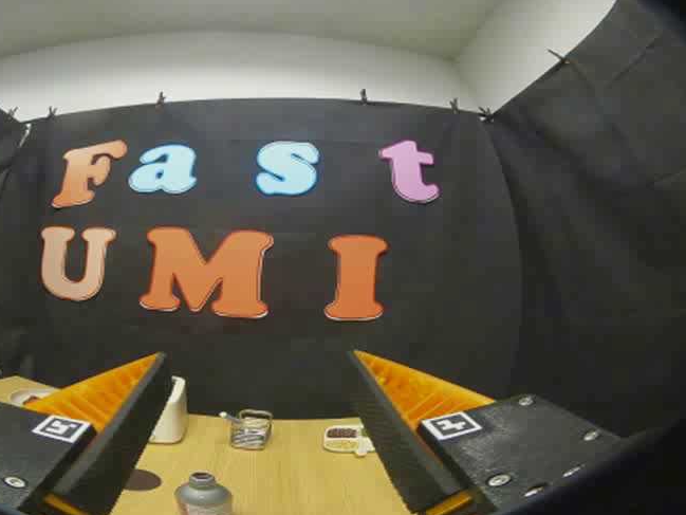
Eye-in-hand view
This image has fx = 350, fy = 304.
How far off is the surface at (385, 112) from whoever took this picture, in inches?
47.6 inches.

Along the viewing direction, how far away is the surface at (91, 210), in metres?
0.925 metres.

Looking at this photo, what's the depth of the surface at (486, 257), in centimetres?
113.9 centimetres.

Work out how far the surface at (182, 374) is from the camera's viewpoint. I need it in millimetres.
894 millimetres.

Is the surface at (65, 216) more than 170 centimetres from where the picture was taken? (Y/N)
N.

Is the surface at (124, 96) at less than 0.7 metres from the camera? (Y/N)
N.

